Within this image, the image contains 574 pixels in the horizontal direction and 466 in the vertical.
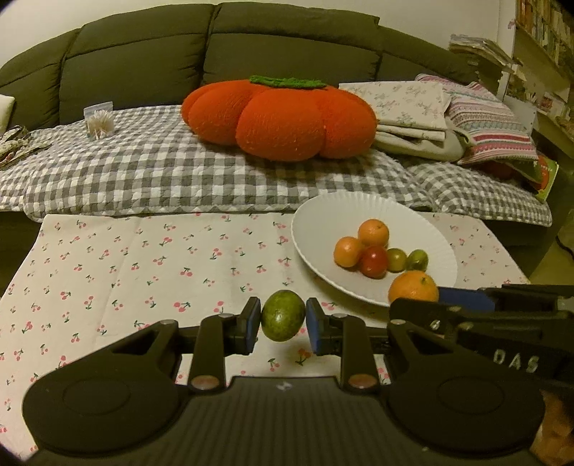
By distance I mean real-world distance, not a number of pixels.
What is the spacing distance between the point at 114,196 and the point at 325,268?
31.3 centimetres

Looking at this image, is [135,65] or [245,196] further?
[135,65]

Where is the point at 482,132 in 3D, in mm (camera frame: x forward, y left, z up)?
(497, -504, 277)

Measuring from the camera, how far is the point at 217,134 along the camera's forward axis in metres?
0.364

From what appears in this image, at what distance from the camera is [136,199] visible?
34.1 centimetres

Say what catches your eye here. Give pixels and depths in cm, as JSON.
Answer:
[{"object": "cherry-print cloth", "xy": [151, 265], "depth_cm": 28.5}]

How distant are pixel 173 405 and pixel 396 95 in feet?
2.458

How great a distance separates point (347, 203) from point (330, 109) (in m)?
0.150

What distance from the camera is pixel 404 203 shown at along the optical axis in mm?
408

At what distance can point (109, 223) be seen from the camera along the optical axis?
0.330 meters

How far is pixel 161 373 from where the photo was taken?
6.2cm

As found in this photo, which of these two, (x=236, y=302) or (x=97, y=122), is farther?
(x=97, y=122)

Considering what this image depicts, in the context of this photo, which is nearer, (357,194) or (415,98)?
(357,194)

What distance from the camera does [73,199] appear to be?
0.320 metres

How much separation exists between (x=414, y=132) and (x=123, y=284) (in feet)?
2.046

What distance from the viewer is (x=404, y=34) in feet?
2.407

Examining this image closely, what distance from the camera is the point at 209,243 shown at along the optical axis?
1.054 ft

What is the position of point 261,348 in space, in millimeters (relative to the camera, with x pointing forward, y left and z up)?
(222, 19, -95)
